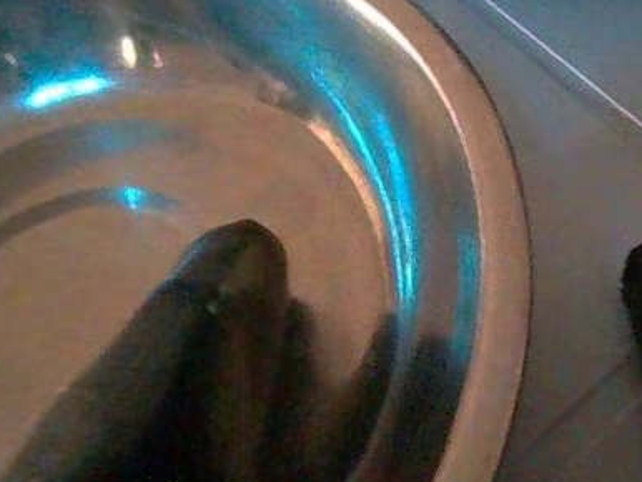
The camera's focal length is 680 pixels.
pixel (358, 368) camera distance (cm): 10.3
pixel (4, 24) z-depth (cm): 14.3
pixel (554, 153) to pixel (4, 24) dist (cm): 11.2
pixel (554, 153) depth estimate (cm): 11.6
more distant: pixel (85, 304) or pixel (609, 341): pixel (85, 304)
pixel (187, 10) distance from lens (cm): 13.8
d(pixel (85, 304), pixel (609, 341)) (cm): 8.7
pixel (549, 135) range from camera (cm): 11.9
